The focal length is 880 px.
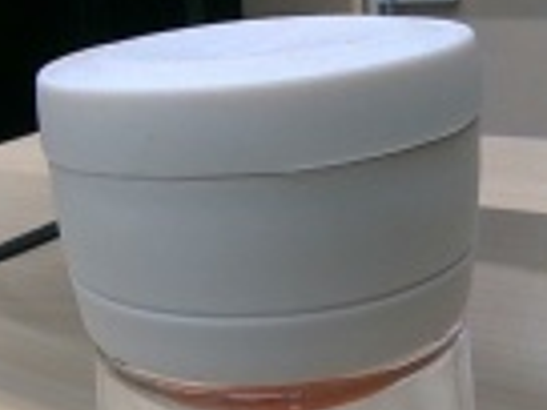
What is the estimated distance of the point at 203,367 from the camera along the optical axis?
10.7 centimetres

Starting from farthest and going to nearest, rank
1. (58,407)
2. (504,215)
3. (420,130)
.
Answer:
(504,215)
(58,407)
(420,130)

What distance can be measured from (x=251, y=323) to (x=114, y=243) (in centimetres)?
2.0

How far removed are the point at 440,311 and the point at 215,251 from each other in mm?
30

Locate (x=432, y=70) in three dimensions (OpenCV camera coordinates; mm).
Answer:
(18, -15, 99)

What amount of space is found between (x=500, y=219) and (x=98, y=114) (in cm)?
39.9

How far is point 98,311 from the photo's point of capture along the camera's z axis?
0.115 metres

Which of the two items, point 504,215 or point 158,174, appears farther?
point 504,215

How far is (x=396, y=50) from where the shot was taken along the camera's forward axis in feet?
0.334

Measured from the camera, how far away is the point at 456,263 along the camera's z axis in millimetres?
110

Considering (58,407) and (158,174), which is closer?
(158,174)

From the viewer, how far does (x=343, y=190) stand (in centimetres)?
9.8

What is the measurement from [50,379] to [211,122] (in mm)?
263

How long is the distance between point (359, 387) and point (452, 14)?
173.4 centimetres

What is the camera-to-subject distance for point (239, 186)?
0.319ft

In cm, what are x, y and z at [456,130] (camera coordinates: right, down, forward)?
(2.1, -0.9, 10.4)

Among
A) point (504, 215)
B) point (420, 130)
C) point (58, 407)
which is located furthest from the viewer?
point (504, 215)

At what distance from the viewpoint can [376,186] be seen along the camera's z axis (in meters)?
0.099

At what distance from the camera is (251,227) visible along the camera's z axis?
0.099m

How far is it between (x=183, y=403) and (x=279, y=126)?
1.57 inches

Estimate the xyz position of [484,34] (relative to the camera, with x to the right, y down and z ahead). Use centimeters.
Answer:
(41.3, -33.4, 176.4)

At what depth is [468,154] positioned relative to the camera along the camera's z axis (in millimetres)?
108

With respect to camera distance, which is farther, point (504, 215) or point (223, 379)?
point (504, 215)
